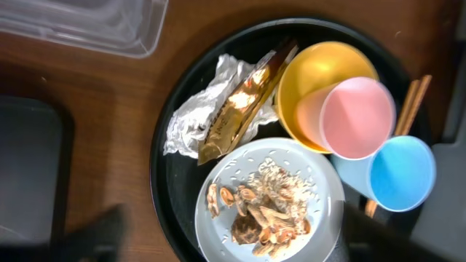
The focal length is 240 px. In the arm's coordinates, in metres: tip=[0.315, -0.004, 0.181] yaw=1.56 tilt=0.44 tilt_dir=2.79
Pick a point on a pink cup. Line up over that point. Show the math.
Pink cup: pixel (345, 112)
Where the gripper would land: (208, 156)
Error right in the picture ≈ 0.131 m
Error up in the picture ≈ 0.048 m
Picture right, in the arm's axes = (cos(yaw), sin(yaw)) = (cos(1.56), sin(1.56)) = (0.011, 1.000)
Picture up, in the arm's axes = (-sin(yaw), cos(yaw)) = (-1.000, 0.011)
Move = error right × picture right + error up × picture up = 0.131 × (0.011, 1.000) + 0.048 × (-1.000, 0.011) = (-0.047, 0.132) m
Target = tip + move = (0.315, -0.004) + (-0.047, 0.132) = (0.268, 0.128) m
Length of the move = √((-0.047)² + 0.132²) = 0.140 m
Lined up before the move (within 0.02 m)? 0.140 ≥ 0.02, so no
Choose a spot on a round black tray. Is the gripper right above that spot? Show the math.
Round black tray: pixel (177, 175)
Where the gripper would land: (208, 156)
Error right in the picture ≈ -0.035 m
Error up in the picture ≈ -0.026 m
Picture right, in the arm's axes = (cos(yaw), sin(yaw)) = (cos(1.56), sin(1.56)) = (0.011, 1.000)
Picture up, in the arm's axes = (-sin(yaw), cos(yaw)) = (-1.000, 0.011)
Move = error right × picture right + error up × picture up = -0.035 × (0.011, 1.000) + (-0.026) × (-1.000, 0.011) = (0.026, -0.035) m
Target = tip + move = (0.315, -0.004) + (0.026, -0.035) = (0.341, -0.039) m
Length of the move = √(0.026² + (-0.035)²) = 0.044 m
Lined up (within 0.02 m)? 0.044 ≥ 0.02, so no
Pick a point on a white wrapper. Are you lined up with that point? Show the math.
White wrapper: pixel (193, 116)
Where the gripper would land: (208, 156)
Error right in the picture ≈ -0.016 m
Error up in the picture ≈ 0.043 m
Picture right, in the arm's axes = (cos(yaw), sin(yaw)) = (cos(1.56), sin(1.56)) = (0.011, 1.000)
Picture up, in the arm's axes = (-sin(yaw), cos(yaw)) = (-1.000, 0.011)
Move = error right × picture right + error up × picture up = -0.016 × (0.011, 1.000) + 0.043 × (-1.000, 0.011) = (-0.043, -0.016) m
Target = tip + move = (0.315, -0.004) + (-0.043, -0.016) = (0.272, -0.020) m
Length of the move = √((-0.043)² + (-0.016)²) = 0.046 m
Lined up (within 0.02 m)? 0.046 ≥ 0.02, so no
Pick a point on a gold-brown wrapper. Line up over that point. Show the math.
Gold-brown wrapper: pixel (250, 94)
Where the gripper would land: (208, 156)
Error right in the picture ≈ 0.045 m
Error up in the picture ≈ 0.067 m
Picture right, in the arm's axes = (cos(yaw), sin(yaw)) = (cos(1.56), sin(1.56)) = (0.011, 1.000)
Picture up, in the arm's axes = (-sin(yaw), cos(yaw)) = (-1.000, 0.011)
Move = error right × picture right + error up × picture up = 0.045 × (0.011, 1.000) + 0.067 × (-1.000, 0.011) = (-0.067, 0.046) m
Target = tip + move = (0.315, -0.004) + (-0.067, 0.046) = (0.248, 0.042) m
Length of the move = √((-0.067)² + 0.046²) = 0.081 m
Lined up before the move (within 0.02 m)? 0.081 ≥ 0.02, so no
